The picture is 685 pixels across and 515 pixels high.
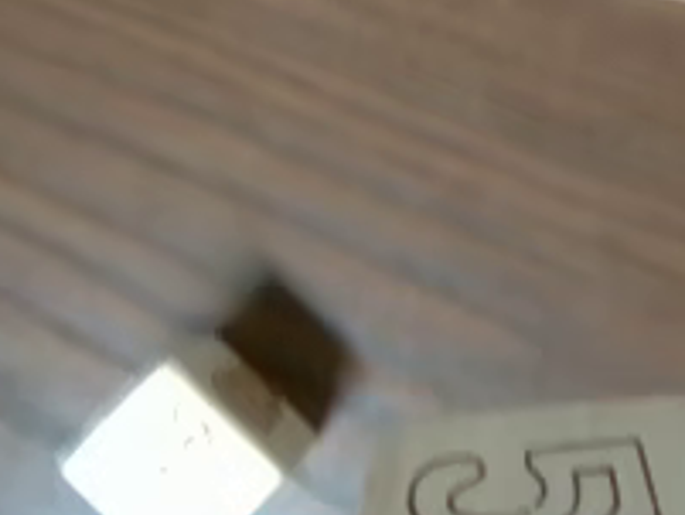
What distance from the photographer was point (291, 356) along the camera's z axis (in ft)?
0.76

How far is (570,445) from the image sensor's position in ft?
0.31

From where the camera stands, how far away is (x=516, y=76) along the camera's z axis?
0.715ft

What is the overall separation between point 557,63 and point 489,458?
0.453 ft

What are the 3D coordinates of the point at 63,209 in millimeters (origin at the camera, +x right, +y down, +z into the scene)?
(-55, -10, 237)

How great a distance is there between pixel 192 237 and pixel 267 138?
25 mm

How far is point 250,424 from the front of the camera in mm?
206

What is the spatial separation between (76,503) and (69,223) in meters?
0.06

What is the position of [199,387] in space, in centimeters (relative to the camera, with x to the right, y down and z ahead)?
(-2.4, 2.3, 20.4)

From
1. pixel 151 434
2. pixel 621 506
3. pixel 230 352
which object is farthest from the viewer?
pixel 230 352

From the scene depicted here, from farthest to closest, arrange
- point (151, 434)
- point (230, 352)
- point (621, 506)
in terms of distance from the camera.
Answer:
point (230, 352), point (151, 434), point (621, 506)

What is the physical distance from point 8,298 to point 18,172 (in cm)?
2.6

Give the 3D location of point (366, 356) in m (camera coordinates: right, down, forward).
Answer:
(0.006, 0.020, 0.227)

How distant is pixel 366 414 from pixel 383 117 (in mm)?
60

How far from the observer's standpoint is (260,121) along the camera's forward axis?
228 millimetres

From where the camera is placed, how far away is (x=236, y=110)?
0.750 ft

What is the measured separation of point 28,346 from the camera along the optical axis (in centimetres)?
24.0

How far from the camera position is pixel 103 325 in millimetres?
237

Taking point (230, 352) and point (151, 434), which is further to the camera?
point (230, 352)

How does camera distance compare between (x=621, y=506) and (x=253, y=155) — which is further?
(x=253, y=155)

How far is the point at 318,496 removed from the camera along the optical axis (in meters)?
0.23

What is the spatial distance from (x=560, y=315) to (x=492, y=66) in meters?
0.05
